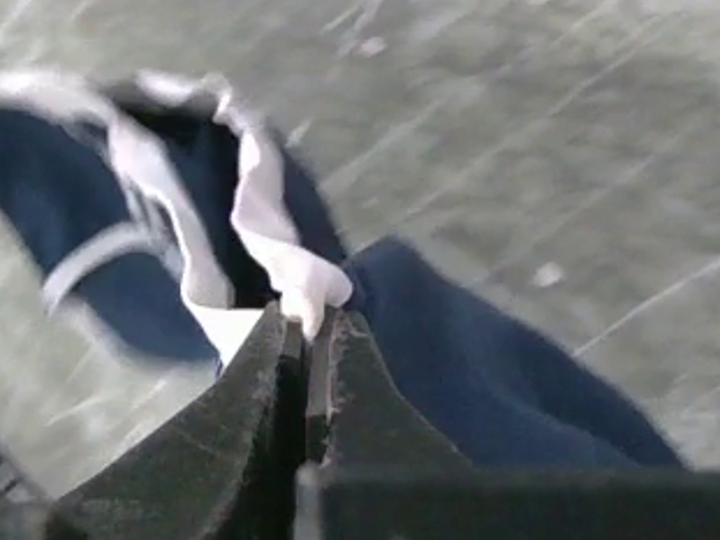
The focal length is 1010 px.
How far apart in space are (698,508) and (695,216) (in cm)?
30.7

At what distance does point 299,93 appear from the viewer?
0.401 meters

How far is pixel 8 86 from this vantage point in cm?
31.6

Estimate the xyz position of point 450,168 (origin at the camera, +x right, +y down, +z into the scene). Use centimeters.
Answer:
(3.3, -3.8, 36.8)

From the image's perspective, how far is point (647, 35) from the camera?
13.09 inches

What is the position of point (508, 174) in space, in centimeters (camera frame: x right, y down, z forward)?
(5.3, -3.4, 35.7)

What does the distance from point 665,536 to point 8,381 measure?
48.2cm

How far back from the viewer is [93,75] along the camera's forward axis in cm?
45.8

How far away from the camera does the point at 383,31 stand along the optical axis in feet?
1.254

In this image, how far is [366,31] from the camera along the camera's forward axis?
0.386 metres

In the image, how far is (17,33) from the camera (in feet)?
1.587

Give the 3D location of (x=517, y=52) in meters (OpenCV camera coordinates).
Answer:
(0.056, -0.078, 0.355)

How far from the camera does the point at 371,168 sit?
0.384 metres

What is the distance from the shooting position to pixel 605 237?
1.112 feet
